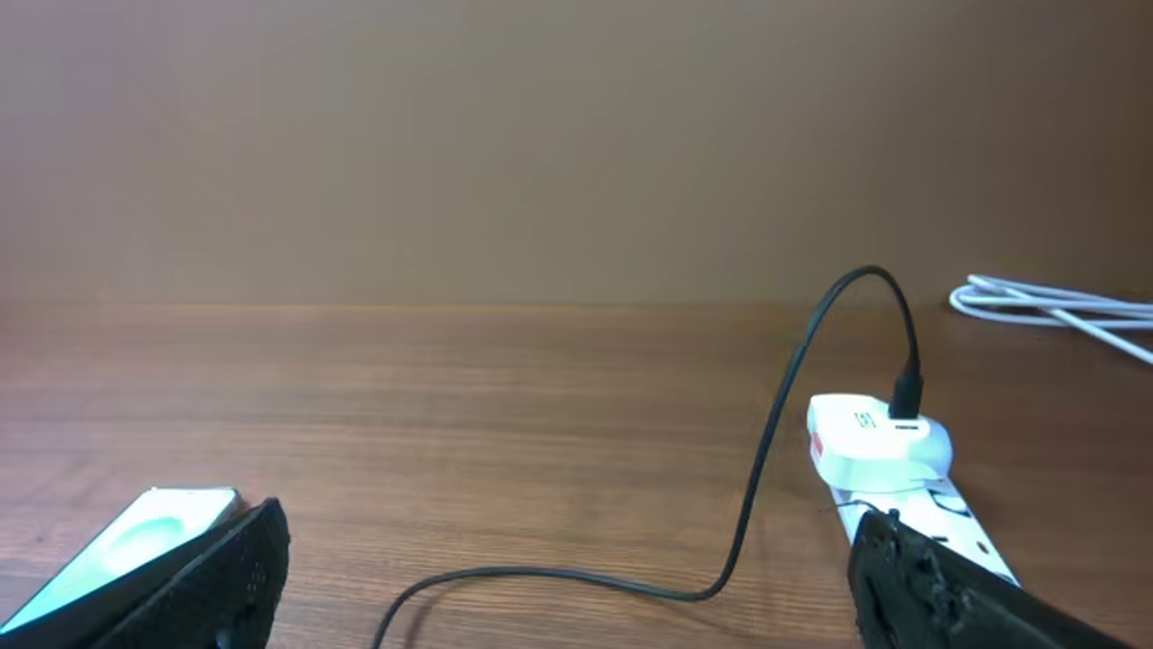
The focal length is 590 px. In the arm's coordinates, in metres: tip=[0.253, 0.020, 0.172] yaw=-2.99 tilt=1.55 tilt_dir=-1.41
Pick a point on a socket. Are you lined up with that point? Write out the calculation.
Socket: pixel (880, 447)
Going straight down, the gripper lands: below the picture
Offset right in the picture ≈ 0.163 m
Offset up in the picture ≈ 0.190 m
Picture right, in the arm's axes = (cos(yaw), sin(yaw)) = (cos(-2.99), sin(-2.99)) = (-0.989, -0.151)
Picture up, in the arm's axes = (-sin(yaw), cos(yaw)) = (0.151, -0.989)
Move = offset right · picture right + offset up · picture up = 0.163 · (-0.989, -0.151) + 0.190 · (0.151, -0.989) = (-0.133, -0.213) m
Goal = tip + move = (0.253, 0.020) + (-0.133, -0.213) = (0.120, -0.193) m
Length of the move = √((-0.133)² + (-0.213)²) = 0.251 m
Lined up (within 0.02 m)? 0.251 ≥ 0.02, so no
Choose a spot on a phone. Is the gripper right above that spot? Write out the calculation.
Phone: pixel (155, 529)
Going straight down, the gripper lands: below the picture
Offset right in the picture ≈ -0.260 m
Offset up in the picture ≈ 0.188 m
Picture right, in the arm's axes = (cos(yaw), sin(yaw)) = (cos(-2.99), sin(-2.99)) = (-0.989, -0.151)
Picture up, in the arm's axes = (-sin(yaw), cos(yaw)) = (0.151, -0.989)
Move = offset right · picture right + offset up · picture up = -0.260 · (-0.989, -0.151) + 0.188 · (0.151, -0.989) = (0.286, -0.147) m
Goal = tip + move = (0.253, 0.020) + (0.286, -0.147) = (0.539, -0.127) m
Length of the move = √(0.286² + (-0.147)²) = 0.322 m
Lined up (within 0.02 m)? 0.322 ≥ 0.02, so no
